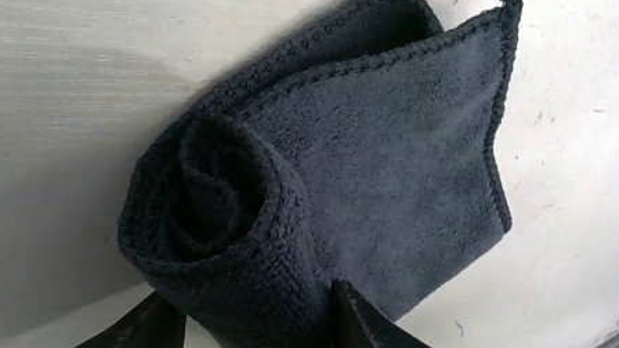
How much more must the gripper move forward for its fingers to be level with the grey cloth near (337, 159) in meters?
=> Approx. 0.039 meters
Tell me the sideways distance I'd have to cover to line up with the grey cloth near (337, 159). [meters]
=> Right by 0.023 meters
